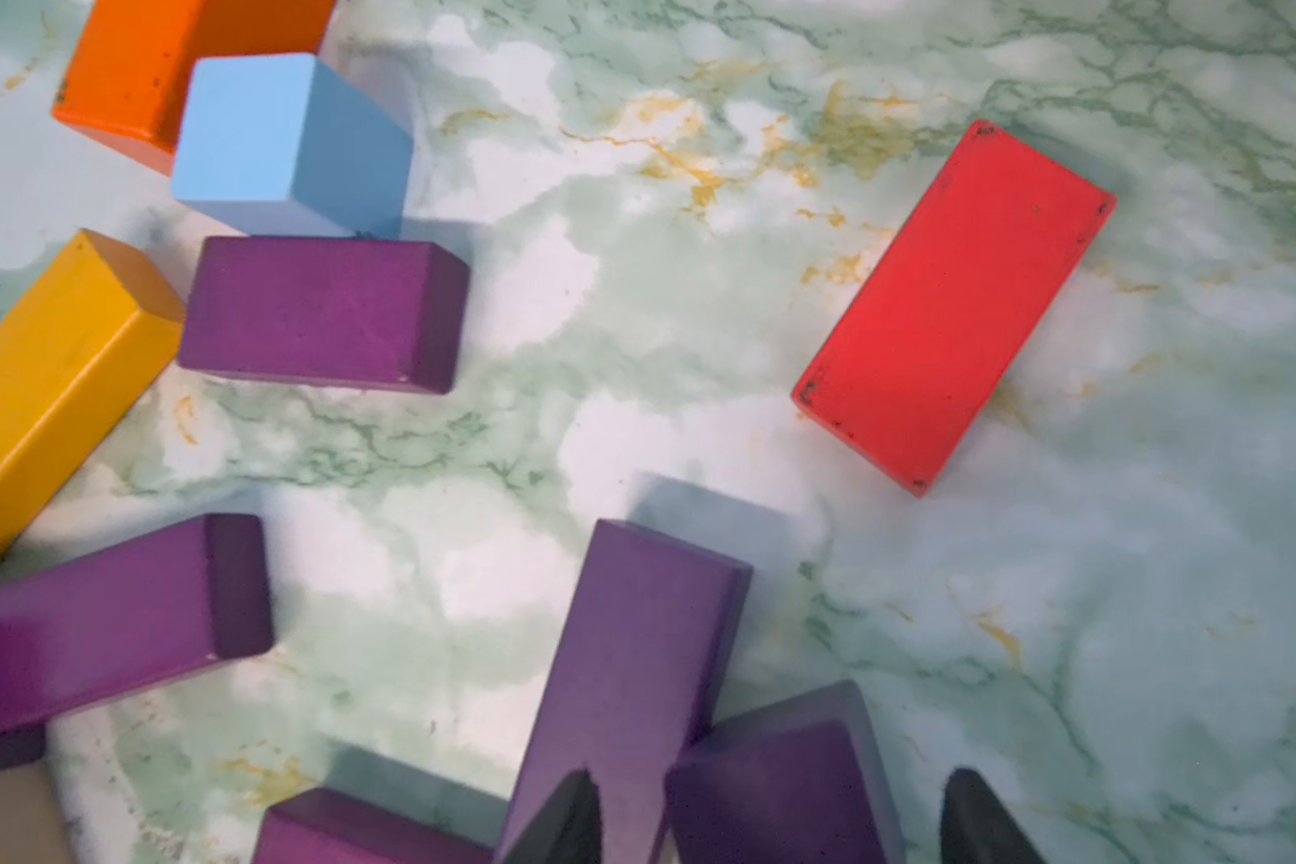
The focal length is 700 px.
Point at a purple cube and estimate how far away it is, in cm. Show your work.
Pixel: (155, 609)
Edge pixels: (96, 553), (139, 690)
Apparent size = √((139 − 96)² + (690 − 553)²) = 144 px
Physical size ≈ 2.9 cm
Distance = focal length × physical size / apparent size = 700 × 2.9 / 144 = 14.1 cm
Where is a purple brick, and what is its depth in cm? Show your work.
Pixel: (302, 310)
Edge pixels: (189, 302), (461, 320)
Apparent size = √((461 − 189)² + (320 − 302)²) = 273 px
Physical size ≈ 6.0 cm
Distance = focal length × physical size / apparent size = 700 × 6.0 / 273 = 15.4 cm
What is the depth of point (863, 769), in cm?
10.5
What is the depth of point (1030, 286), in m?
0.13
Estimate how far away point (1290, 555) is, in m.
0.13
